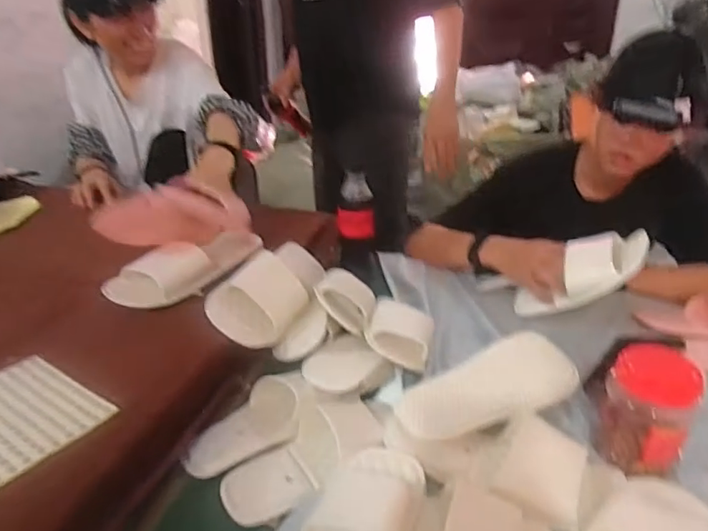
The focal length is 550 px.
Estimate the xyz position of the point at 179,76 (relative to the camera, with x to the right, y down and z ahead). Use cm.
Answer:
(-39.0, -42.3, 123.6)

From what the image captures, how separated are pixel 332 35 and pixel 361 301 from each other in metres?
0.94

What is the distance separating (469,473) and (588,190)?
0.77 metres

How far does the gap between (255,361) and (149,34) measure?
764mm

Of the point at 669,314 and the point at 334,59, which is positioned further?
the point at 334,59

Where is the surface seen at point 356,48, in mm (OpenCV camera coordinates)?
(6, -581, 1471)

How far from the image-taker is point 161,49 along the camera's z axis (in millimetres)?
1219

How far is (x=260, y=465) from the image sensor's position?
0.64 m

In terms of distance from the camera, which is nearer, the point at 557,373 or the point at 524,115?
the point at 557,373

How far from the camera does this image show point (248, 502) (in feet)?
1.97

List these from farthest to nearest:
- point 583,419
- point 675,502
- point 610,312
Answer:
point 610,312 > point 583,419 > point 675,502

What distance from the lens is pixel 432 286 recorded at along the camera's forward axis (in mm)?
1034

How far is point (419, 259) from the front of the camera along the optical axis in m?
1.15

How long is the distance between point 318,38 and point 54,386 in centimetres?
117.4

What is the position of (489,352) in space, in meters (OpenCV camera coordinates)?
(0.186, 0.120, 0.754)

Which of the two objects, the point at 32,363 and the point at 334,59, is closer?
the point at 32,363

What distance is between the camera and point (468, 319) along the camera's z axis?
35.98 inches

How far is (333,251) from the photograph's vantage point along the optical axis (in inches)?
42.06

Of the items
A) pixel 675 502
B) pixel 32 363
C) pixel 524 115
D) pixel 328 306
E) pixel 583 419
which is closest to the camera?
pixel 675 502

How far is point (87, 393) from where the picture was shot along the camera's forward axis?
620mm

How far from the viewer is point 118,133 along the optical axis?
1321mm

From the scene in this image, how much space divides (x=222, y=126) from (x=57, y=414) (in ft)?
2.16

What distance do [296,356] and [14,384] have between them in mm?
331
